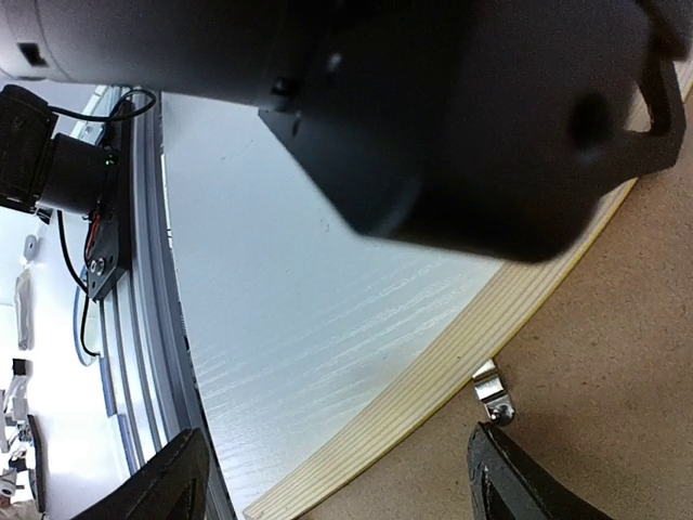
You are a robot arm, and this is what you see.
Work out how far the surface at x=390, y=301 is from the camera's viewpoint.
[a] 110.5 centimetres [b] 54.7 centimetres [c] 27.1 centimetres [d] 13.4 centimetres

[d] 13.4 centimetres

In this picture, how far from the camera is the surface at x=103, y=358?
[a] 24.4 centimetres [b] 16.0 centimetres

[a] 24.4 centimetres

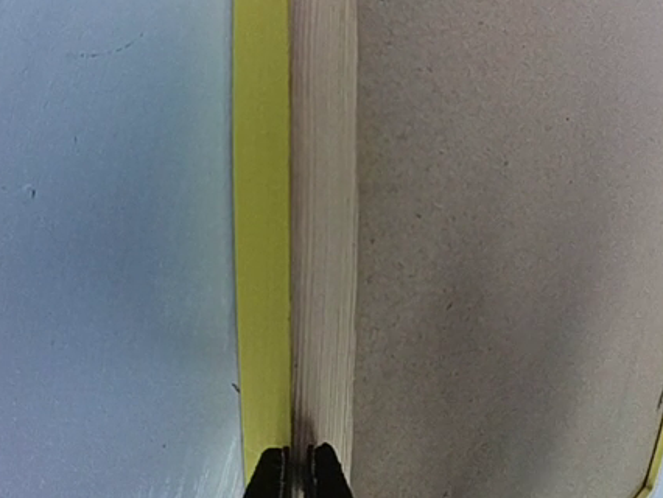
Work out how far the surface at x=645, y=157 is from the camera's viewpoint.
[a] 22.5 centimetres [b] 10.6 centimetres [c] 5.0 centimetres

[a] 22.5 centimetres

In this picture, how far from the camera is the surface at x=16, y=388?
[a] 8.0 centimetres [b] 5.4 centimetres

[a] 8.0 centimetres

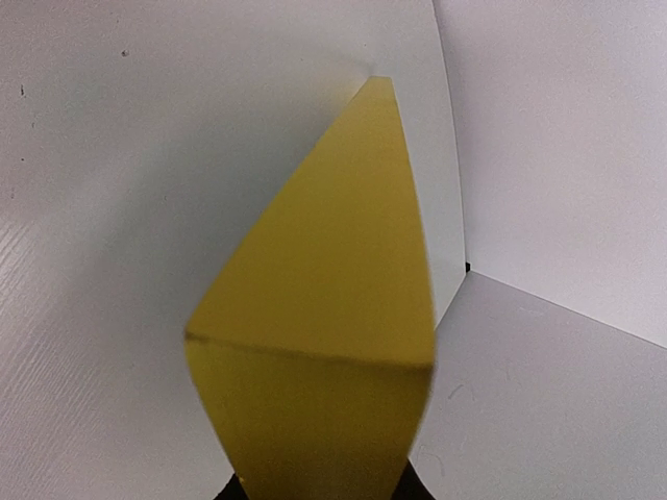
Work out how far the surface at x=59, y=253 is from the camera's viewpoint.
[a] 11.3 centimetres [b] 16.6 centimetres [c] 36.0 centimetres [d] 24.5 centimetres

[b] 16.6 centimetres

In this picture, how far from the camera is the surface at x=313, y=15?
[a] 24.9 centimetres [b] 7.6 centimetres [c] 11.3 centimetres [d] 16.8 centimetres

[a] 24.9 centimetres

